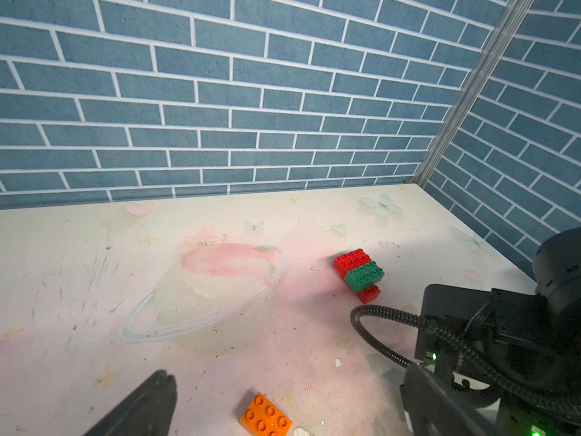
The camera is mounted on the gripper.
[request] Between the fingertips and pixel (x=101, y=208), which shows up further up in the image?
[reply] pixel (x=101, y=208)
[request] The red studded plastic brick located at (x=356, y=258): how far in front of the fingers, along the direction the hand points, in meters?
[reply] approx. 0.308 m
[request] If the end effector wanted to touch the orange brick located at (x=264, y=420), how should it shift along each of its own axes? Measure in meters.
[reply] left: 0.026 m, then down: 0.198 m, then forward: 0.088 m
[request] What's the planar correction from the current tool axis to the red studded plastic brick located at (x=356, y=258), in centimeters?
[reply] right: 12.0 cm, then down: 14.7 cm
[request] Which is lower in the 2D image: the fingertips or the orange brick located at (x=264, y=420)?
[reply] the orange brick located at (x=264, y=420)
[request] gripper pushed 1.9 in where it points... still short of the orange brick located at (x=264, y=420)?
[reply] yes
